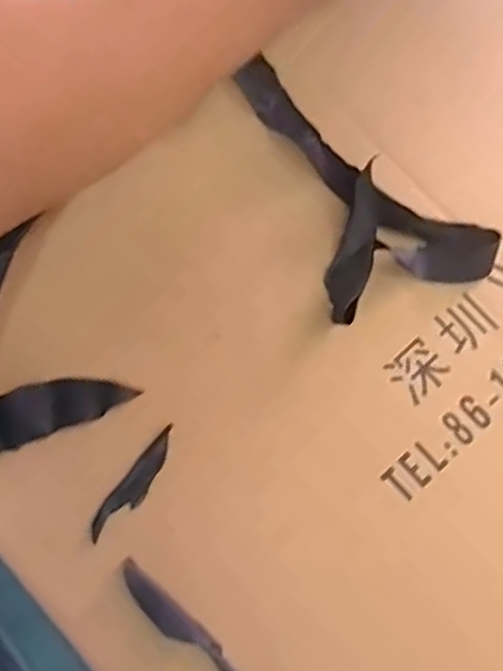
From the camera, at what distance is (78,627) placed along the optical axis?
0.335m

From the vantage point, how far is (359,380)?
359 mm

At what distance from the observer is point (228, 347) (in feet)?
1.179

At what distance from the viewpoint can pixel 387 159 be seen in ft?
1.261

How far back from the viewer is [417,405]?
35.6cm

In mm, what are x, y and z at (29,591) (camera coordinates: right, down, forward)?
(-110, 127, 334)

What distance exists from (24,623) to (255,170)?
0.264m

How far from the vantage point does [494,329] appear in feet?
1.193

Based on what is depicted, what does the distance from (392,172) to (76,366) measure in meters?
0.206

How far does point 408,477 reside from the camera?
349mm

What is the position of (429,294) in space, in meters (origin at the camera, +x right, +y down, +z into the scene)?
(0.098, -0.023, 0.366)

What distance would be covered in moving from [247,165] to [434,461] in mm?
187

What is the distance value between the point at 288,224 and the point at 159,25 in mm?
127

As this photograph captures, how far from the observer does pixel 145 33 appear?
0.887 ft

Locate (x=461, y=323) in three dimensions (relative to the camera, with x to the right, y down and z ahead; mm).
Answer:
(115, -7, 364)

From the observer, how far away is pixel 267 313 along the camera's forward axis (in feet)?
1.183

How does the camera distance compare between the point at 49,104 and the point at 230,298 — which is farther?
the point at 230,298

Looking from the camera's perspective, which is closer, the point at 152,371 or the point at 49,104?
the point at 49,104

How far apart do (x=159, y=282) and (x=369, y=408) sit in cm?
13.1

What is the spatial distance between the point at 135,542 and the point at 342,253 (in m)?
0.187
